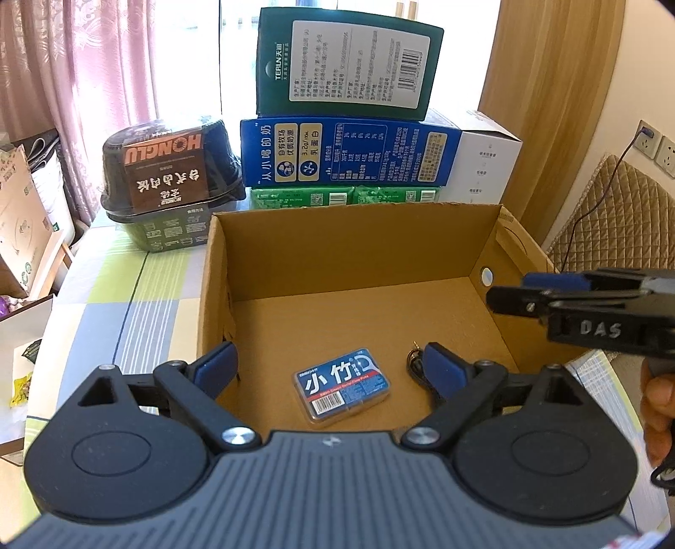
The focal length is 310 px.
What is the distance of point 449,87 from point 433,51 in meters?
0.35

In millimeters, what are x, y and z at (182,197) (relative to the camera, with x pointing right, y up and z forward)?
(-171, 84, 323)

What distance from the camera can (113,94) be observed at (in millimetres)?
827

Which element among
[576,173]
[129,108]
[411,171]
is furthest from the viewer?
[129,108]

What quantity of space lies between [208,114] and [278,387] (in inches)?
12.49

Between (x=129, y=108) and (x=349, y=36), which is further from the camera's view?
(x=129, y=108)

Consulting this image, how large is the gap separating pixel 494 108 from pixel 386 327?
481 mm

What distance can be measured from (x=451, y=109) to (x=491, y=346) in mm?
336

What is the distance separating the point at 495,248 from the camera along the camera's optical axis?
1.137 feet

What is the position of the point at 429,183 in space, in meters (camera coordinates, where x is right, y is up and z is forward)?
(0.125, 0.115, 0.387)

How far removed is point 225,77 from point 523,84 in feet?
3.79

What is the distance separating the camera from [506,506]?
0.119ft

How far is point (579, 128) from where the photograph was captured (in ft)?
1.82

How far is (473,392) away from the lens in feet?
0.25

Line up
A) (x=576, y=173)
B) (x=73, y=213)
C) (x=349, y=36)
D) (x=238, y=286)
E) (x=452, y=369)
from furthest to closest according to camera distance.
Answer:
(x=73, y=213) → (x=576, y=173) → (x=238, y=286) → (x=349, y=36) → (x=452, y=369)

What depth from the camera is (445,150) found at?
356 mm

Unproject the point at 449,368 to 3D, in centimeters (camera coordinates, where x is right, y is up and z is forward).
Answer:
(4.3, -3.6, 10.7)

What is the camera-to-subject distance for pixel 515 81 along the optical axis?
0.46m

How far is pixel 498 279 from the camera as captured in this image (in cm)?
34.7

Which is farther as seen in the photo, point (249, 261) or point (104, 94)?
point (104, 94)

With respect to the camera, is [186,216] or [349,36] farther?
[186,216]

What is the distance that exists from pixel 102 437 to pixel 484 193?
0.51m

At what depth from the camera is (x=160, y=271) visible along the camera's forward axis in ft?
1.20
